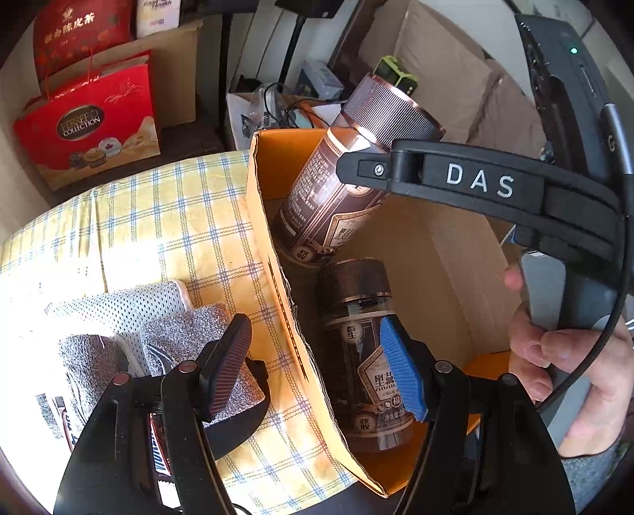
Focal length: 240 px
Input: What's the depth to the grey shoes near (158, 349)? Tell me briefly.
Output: Somewhere near 13.8 centimeters.
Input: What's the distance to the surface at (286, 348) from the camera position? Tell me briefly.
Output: 20.8 centimeters.
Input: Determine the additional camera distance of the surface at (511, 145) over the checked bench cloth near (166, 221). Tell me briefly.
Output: Roughly 77.3 centimeters.
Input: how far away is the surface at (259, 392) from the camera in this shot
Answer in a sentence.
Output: It's about 15.8 centimeters away.
